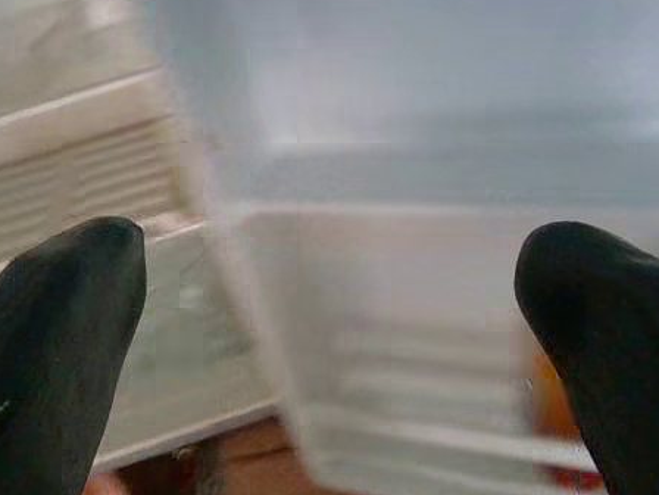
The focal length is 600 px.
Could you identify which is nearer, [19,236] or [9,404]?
[9,404]

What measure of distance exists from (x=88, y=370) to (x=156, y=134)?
2.486 feet

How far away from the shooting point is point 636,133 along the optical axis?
357 mm

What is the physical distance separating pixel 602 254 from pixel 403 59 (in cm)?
31.3

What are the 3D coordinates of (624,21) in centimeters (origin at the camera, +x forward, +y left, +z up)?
(32.3, -15.9, 12.2)

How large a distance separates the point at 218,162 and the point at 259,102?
0.053 meters

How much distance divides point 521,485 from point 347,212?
29.7 centimetres

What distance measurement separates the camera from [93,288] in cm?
7.7

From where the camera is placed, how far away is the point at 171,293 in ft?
2.375

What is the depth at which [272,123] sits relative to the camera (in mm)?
401

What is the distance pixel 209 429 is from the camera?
0.745 meters

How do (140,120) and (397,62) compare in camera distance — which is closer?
(397,62)

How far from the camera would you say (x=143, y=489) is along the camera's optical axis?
875mm

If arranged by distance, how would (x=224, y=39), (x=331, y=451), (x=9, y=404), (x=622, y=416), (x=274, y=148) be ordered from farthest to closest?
1. (x=331, y=451)
2. (x=274, y=148)
3. (x=224, y=39)
4. (x=622, y=416)
5. (x=9, y=404)

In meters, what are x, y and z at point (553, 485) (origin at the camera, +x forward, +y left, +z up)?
(0.505, -0.181, -0.192)

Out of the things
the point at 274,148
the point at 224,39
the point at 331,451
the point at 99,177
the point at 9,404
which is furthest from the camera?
the point at 99,177

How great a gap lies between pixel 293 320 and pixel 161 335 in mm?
344

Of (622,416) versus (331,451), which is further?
(331,451)

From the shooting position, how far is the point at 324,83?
39.8cm

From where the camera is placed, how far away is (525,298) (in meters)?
0.102

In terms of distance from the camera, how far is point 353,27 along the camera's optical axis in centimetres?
36.8

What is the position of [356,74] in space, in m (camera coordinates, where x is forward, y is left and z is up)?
(0.388, -0.018, 0.113)

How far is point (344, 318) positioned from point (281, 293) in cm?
12.6
